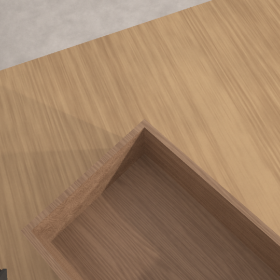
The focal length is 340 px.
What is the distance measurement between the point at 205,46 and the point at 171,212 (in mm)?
281

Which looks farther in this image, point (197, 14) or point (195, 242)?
point (197, 14)

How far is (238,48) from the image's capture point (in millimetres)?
563

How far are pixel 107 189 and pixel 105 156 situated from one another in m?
0.09

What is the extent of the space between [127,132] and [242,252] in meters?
0.22

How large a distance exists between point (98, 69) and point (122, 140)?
0.630 feet

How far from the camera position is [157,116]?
51.4cm

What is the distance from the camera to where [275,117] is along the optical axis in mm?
511

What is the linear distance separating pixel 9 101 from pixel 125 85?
18.2 cm

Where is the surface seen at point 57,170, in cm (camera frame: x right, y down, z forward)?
(-11.6, 4.3, 48.1)

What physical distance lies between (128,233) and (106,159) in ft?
0.36

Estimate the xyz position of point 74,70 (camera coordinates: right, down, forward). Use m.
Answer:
(-0.106, -0.111, 0.550)

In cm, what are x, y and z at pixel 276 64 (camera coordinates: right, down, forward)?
(21.6, -12.1, 54.9)

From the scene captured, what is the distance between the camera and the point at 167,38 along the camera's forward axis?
57.4 centimetres

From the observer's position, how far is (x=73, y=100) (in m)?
0.53

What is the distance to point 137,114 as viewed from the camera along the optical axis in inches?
20.31

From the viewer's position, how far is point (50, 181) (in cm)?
47.5

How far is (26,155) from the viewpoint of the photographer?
1.613 ft

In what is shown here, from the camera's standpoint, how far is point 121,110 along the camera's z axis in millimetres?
519
